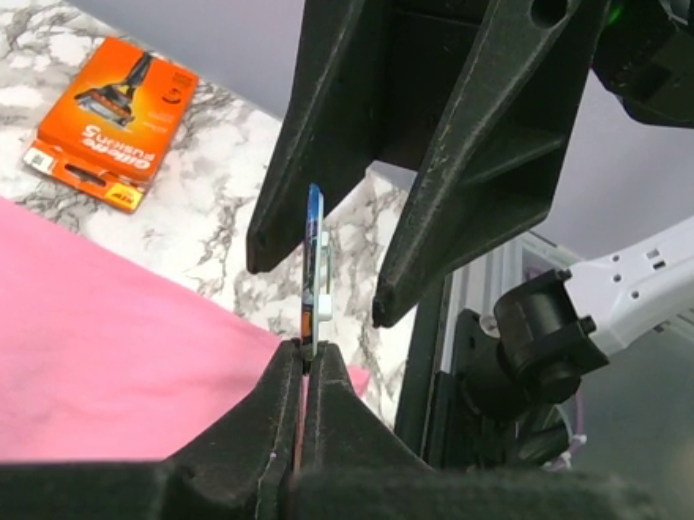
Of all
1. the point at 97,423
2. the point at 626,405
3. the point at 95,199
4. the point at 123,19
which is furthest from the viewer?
the point at 123,19

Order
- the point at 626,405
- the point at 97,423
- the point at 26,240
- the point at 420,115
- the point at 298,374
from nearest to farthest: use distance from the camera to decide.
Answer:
the point at 298,374 → the point at 420,115 → the point at 97,423 → the point at 26,240 → the point at 626,405

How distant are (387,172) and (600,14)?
60.4cm

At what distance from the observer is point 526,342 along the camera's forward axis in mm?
489

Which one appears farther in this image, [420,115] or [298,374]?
[420,115]

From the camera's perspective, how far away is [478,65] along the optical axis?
145 mm

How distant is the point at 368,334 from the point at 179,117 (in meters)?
0.280

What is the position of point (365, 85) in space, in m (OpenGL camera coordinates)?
(0.005, 0.050, -0.180)

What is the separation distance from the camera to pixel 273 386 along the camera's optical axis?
0.112 metres

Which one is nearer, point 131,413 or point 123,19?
point 131,413

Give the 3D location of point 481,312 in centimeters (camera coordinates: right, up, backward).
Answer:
(14.5, -5.7, -66.6)

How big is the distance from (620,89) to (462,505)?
0.260 meters

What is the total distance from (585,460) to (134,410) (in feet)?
1.392

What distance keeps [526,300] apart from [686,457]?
332mm

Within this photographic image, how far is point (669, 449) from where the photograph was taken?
657 mm

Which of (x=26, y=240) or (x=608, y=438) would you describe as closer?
(x=26, y=240)

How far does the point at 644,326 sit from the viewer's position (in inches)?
18.06

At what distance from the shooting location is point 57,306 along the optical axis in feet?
1.455

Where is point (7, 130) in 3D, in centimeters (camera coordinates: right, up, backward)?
(-29.3, 11.2, -52.7)

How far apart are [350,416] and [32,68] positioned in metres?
0.614

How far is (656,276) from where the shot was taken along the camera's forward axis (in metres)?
0.444

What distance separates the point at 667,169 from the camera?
73.1cm

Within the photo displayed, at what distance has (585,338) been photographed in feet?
1.504
